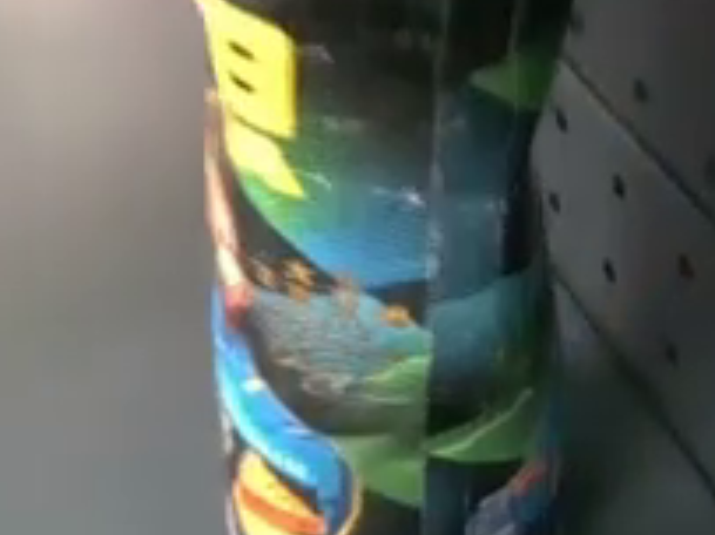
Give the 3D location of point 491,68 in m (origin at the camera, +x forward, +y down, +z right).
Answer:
(0.132, -0.023, 0.015)

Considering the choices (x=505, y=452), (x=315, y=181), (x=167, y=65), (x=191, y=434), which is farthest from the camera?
(x=167, y=65)

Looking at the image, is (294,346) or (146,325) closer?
(294,346)

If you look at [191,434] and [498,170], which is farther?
[191,434]

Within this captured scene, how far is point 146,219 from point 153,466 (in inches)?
3.10

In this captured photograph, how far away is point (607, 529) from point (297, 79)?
0.481 feet

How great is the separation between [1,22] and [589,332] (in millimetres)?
220

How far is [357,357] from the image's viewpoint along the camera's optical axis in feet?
0.539

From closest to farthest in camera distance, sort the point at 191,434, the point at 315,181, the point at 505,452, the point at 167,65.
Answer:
the point at 315,181, the point at 505,452, the point at 191,434, the point at 167,65

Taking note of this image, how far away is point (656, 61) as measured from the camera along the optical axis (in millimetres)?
205

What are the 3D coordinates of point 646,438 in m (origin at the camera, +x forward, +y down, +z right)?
(0.258, 0.037, 0.063)

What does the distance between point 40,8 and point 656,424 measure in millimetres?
242

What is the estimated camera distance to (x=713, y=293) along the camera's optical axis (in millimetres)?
214

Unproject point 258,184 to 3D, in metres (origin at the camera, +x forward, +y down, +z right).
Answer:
(0.148, -0.011, -0.013)

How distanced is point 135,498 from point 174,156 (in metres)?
0.112

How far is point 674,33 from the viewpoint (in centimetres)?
19.6

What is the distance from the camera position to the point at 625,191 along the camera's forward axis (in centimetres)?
23.3

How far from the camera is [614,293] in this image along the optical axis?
0.252 meters

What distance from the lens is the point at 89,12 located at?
1.238 feet

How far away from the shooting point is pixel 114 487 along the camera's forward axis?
0.253m

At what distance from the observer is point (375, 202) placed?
5.64 inches

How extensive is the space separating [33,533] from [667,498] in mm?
134

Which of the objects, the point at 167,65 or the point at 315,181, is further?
the point at 167,65
